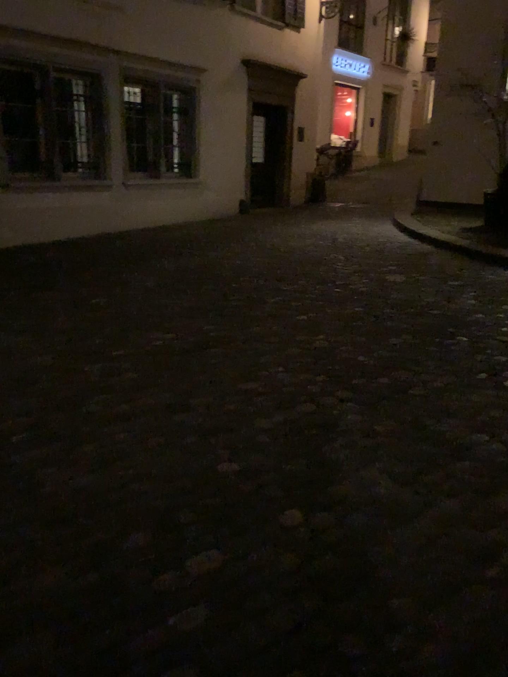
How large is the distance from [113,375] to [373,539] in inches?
72.3

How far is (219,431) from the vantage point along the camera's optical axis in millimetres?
2654

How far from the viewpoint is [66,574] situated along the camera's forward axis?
5.88 ft

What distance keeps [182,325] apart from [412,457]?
2.13m

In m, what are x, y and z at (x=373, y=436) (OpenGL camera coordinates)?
(0.56, -0.49, -2.63)

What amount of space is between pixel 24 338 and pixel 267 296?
6.68 ft

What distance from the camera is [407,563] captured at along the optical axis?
1.84 metres

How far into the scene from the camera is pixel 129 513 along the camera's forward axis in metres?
2.08

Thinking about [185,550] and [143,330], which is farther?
[143,330]

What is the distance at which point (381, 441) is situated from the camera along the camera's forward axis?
2582 mm

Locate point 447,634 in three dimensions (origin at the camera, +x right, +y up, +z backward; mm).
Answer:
(548, -857, -1587)

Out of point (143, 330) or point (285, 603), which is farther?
point (143, 330)

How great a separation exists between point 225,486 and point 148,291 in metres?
3.00

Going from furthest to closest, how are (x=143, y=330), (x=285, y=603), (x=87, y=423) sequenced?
(x=143, y=330), (x=87, y=423), (x=285, y=603)

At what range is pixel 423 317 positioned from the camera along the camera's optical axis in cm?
437

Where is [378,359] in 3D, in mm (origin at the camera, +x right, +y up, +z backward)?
(783, -179, -3512)

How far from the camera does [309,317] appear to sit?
4336mm

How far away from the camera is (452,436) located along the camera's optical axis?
8.64ft

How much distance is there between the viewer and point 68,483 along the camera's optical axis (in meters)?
2.25

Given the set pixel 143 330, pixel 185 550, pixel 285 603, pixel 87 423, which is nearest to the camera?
pixel 285 603

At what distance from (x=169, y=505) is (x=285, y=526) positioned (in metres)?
0.45

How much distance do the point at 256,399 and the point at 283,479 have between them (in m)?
0.73

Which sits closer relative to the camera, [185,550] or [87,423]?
[185,550]
